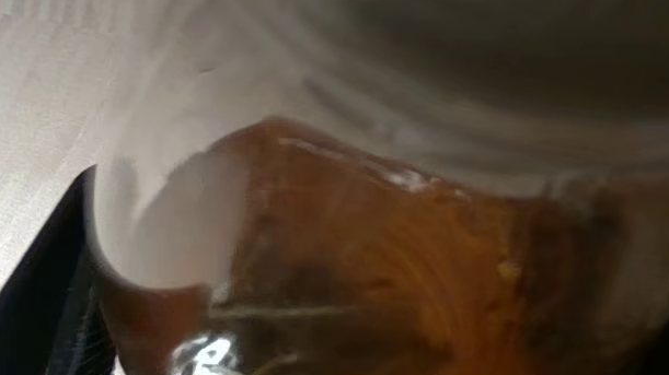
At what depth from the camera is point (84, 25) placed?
282 millimetres

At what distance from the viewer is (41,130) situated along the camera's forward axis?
26.0 centimetres

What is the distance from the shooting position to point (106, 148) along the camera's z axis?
0.844 ft

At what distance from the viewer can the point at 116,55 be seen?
278 mm

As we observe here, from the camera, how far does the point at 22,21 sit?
28.0 centimetres
